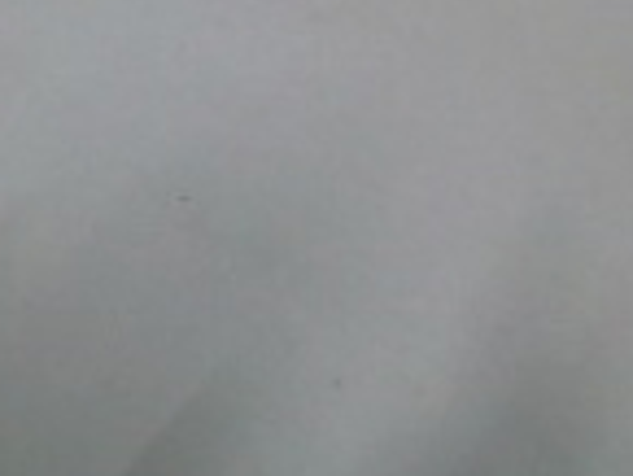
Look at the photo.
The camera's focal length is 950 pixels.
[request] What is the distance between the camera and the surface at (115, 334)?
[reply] It's about 13.9 cm away.
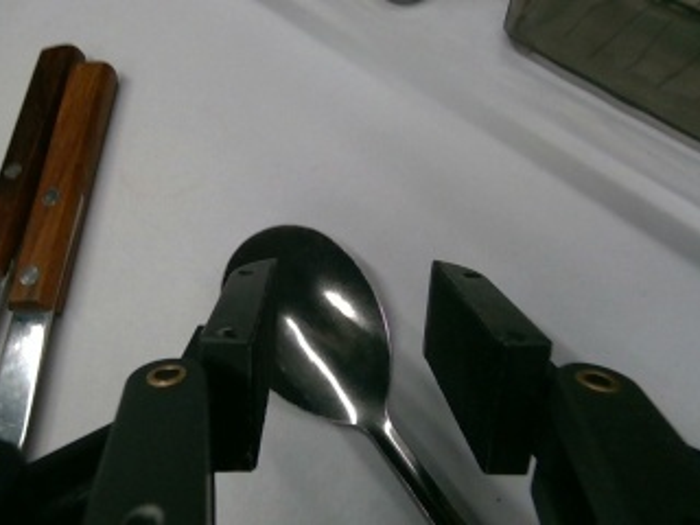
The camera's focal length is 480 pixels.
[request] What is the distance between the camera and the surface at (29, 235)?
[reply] It's about 13.5 cm away.
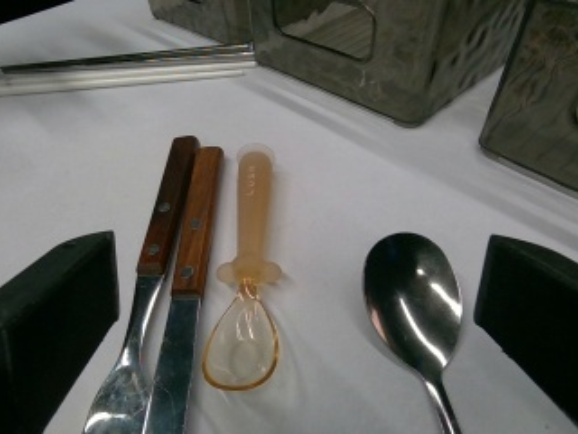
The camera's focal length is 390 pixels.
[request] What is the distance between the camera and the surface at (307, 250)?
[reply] It's about 17.8 cm away.
